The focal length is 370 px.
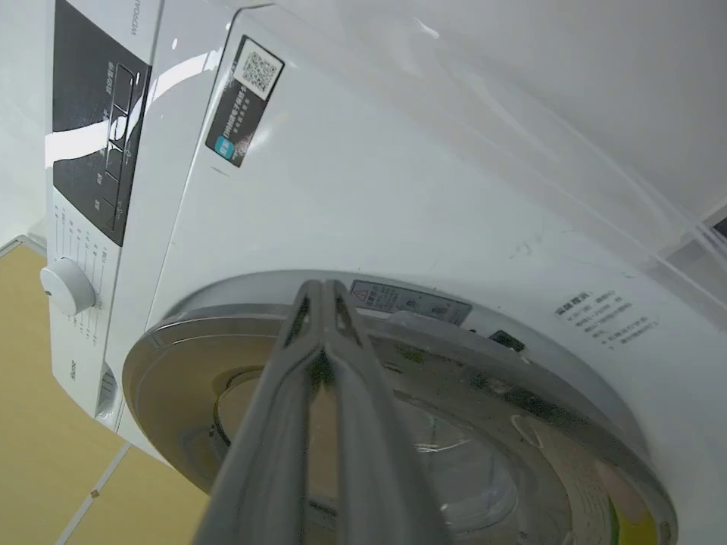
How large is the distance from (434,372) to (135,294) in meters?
0.29

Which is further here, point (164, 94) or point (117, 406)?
point (117, 406)

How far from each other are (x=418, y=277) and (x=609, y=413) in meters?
0.15

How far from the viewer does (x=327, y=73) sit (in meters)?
0.18

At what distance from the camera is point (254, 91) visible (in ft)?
0.64

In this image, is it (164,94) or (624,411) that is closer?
(164,94)

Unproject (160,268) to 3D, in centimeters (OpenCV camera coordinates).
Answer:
(-17.3, -0.4, 29.9)

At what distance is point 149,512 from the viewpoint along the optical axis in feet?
3.01

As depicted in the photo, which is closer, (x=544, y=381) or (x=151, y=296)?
(x=544, y=381)

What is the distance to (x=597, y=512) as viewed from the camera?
27.2cm

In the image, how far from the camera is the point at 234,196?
9.16 inches

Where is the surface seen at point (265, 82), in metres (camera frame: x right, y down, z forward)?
(-0.051, -0.100, 0.189)

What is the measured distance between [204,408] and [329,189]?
301 mm

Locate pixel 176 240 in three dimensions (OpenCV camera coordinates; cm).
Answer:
(-14.4, -2.5, 27.2)

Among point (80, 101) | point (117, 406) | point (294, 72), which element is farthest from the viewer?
point (117, 406)

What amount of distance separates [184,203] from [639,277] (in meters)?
0.28

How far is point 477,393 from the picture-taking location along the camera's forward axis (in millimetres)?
211

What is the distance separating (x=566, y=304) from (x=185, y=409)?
36.7 centimetres

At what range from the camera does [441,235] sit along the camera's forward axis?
8.40 inches

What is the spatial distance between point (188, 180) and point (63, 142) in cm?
12.4

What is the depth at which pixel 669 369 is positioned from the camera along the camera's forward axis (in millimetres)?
243

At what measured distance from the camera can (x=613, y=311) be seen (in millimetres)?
224

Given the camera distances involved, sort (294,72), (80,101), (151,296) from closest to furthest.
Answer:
(294,72)
(80,101)
(151,296)
